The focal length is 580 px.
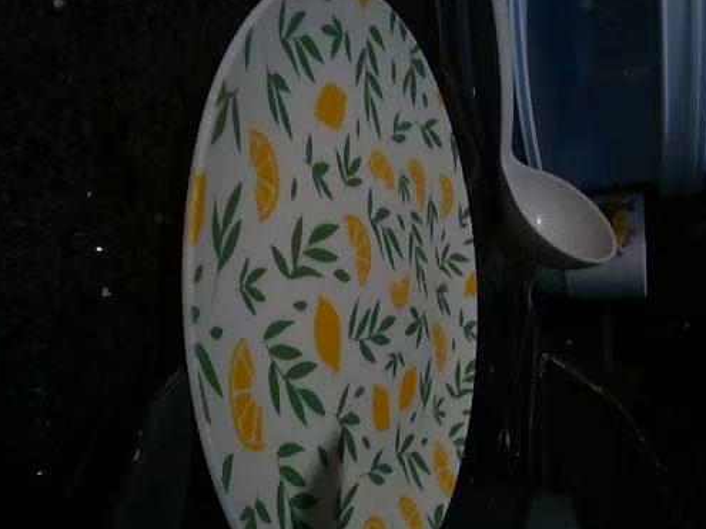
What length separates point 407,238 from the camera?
22.1 centimetres

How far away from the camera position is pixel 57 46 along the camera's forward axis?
0.094 metres

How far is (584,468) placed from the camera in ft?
0.291

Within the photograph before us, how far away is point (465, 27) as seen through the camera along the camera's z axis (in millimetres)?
306

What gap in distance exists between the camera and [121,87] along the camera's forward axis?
0.105 meters

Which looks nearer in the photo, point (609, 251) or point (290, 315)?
point (290, 315)

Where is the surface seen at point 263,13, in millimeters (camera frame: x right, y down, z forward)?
(-21, -58, 134)

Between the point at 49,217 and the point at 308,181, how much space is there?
0.079 metres

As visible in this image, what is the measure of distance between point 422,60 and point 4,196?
0.180 meters

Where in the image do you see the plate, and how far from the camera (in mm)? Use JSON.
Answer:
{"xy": [340, 308], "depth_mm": 172}

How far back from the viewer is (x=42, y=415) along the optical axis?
0.270ft

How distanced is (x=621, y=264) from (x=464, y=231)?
0.238 metres

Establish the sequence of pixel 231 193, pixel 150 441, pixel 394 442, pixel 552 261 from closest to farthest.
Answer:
pixel 150 441 → pixel 231 193 → pixel 394 442 → pixel 552 261

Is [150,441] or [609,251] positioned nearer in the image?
[150,441]

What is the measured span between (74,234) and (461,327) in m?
0.199

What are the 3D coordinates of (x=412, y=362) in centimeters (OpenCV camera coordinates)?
(2.3, 3.8, 22.1)

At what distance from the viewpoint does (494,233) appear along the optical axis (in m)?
0.359

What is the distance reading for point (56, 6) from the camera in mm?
94
